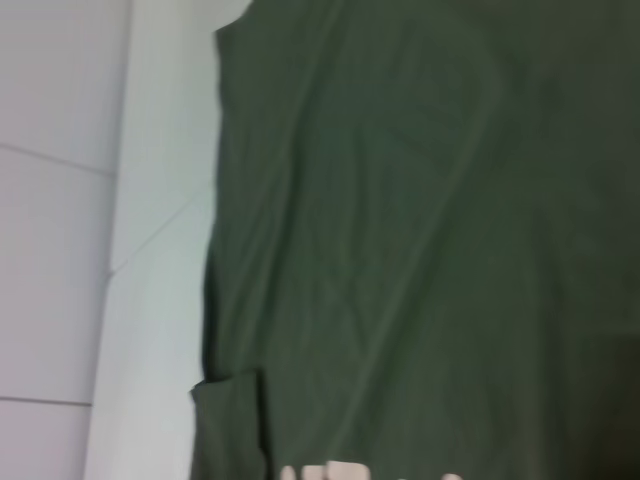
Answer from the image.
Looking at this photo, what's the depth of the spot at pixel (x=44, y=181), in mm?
approx. 958 mm
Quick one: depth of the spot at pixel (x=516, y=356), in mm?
approx. 285 mm
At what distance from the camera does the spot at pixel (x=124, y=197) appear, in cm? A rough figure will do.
approx. 96 cm
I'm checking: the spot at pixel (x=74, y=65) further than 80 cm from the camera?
yes
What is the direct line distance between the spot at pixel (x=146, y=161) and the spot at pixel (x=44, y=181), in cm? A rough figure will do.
approx. 19 cm
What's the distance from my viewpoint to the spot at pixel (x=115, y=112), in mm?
approx. 1064 mm
